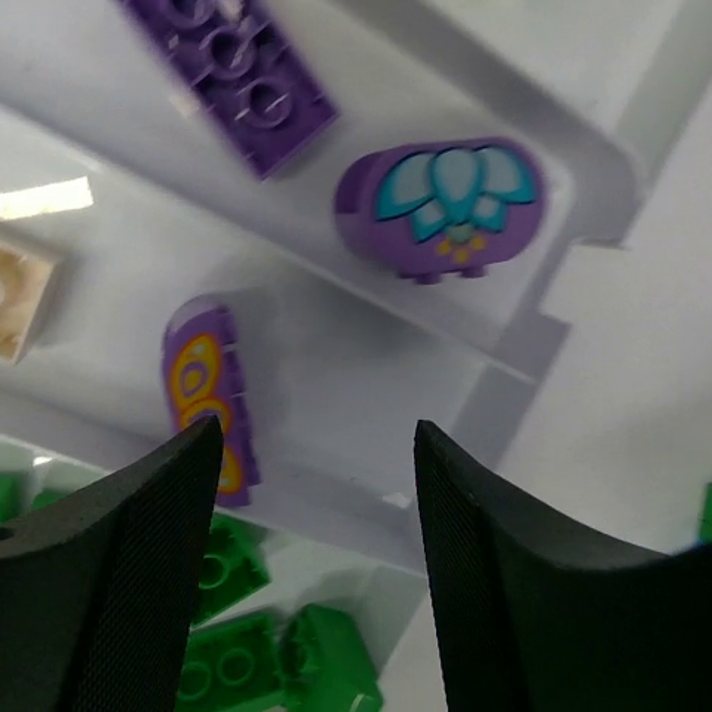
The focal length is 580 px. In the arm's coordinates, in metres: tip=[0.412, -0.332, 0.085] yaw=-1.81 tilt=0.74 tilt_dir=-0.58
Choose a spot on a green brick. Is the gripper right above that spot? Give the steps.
Green brick: pixel (327, 660)
Spot straight below the gripper: (274, 377)
Gap right in the picture ≈ 0.013 m
Gap up in the picture ≈ -0.098 m
Picture right, in the arm's axes = (cos(yaw), sin(yaw)) = (cos(-1.81), sin(-1.81)) = (-0.237, -0.972)
Picture up, in the arm's axes = (-sin(yaw), cos(yaw)) = (0.972, -0.237)
Move = gap right × picture right + gap up × picture up = 0.013 × (-0.237, -0.972) + (-0.098) × (0.972, -0.237) = (-0.098, 0.011) m
New position = tip + move = (0.412, -0.332) + (-0.098, 0.011) = (0.314, -0.321) m
Distance to move = √((-0.098)² + 0.011²) = 0.099 m
Lined up (within 0.02 m)? 0.099 ≥ 0.02, so no
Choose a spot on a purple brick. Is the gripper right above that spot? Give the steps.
Purple brick: pixel (427, 211)
Spot straight below the gripper: (274, 377)
Gap right in the picture ≈ 0.040 m
Gap up in the picture ≈ 0.056 m
Picture right, in the arm's axes = (cos(yaw), sin(yaw)) = (cos(-1.81), sin(-1.81)) = (-0.237, -0.972)
Picture up, in the arm's axes = (-sin(yaw), cos(yaw)) = (0.972, -0.237)
Move = gap right × picture right + gap up × picture up = 0.040 × (-0.237, -0.972) + 0.056 × (0.972, -0.237) = (0.045, -0.052) m
New position = tip + move = (0.412, -0.332) + (0.045, -0.052) = (0.457, -0.384) m
Distance to move = √(0.045² + (-0.052)²) = 0.069 m
Lined up (within 0.02 m)? 0.069 ≥ 0.02, so no
